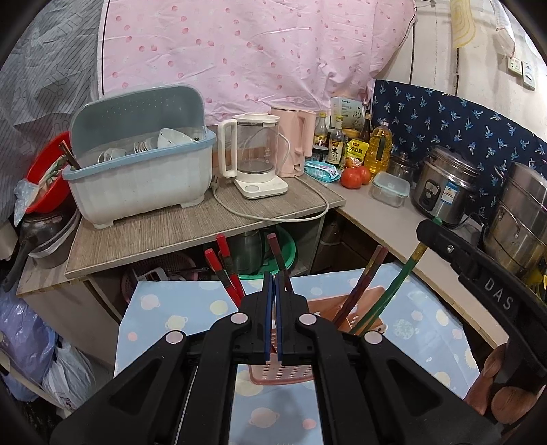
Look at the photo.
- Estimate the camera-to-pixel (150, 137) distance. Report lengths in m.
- 0.524 meters
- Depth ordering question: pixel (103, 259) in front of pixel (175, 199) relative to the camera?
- Yep
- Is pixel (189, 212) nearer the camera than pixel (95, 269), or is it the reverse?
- Pixel (95, 269)
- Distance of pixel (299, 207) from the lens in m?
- 0.573 meters
